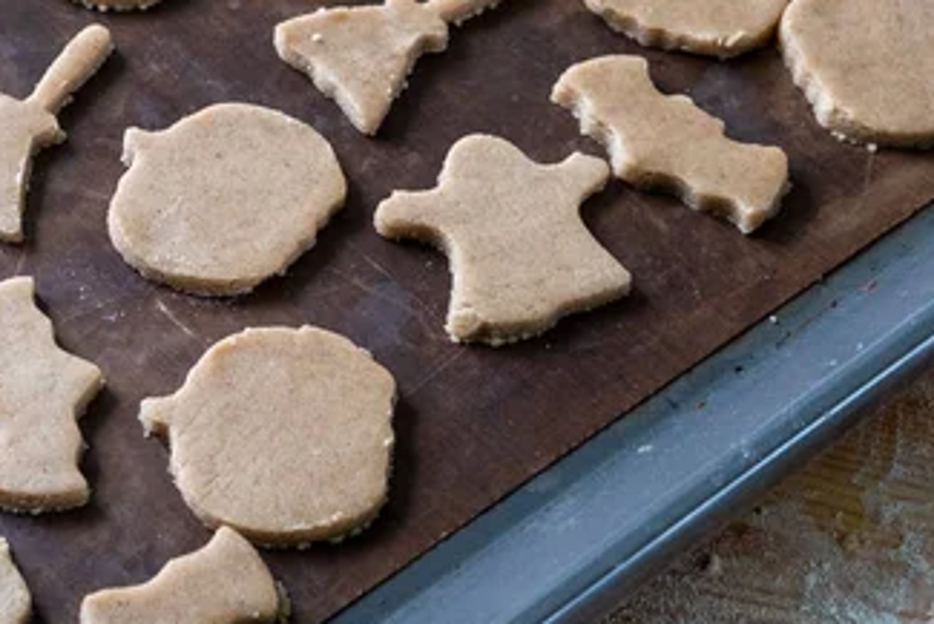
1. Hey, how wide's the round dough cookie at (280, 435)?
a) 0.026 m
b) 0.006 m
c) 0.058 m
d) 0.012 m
c
